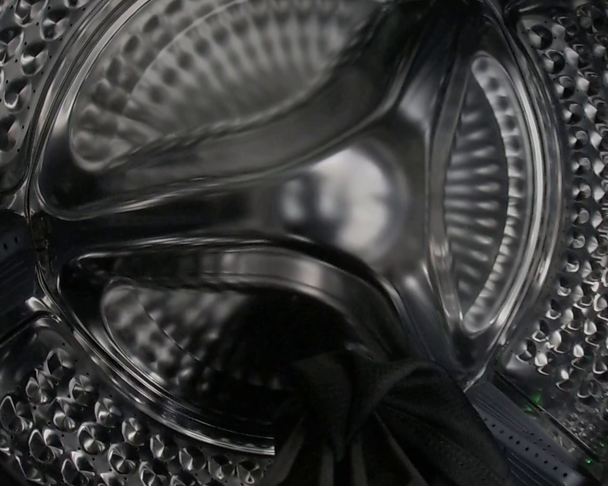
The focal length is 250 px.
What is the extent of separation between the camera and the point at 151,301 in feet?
0.587

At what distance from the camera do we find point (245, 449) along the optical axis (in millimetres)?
187

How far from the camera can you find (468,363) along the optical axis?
0.213 meters

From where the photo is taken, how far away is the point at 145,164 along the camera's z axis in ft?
0.504

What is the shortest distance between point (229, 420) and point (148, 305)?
0.130m

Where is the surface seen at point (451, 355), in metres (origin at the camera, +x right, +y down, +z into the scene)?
(0.147, 0.112, 0.206)

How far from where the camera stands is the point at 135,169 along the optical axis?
15.5cm

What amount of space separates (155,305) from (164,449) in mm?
123

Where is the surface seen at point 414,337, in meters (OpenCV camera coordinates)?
(0.095, 0.082, 0.192)

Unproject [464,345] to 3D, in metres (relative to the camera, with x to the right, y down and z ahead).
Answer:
(0.167, 0.107, 0.213)

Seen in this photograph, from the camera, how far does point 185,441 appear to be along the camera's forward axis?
17.0 cm

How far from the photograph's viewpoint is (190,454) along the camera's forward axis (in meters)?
0.162

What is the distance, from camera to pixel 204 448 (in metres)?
0.174

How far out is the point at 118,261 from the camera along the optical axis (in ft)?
0.560
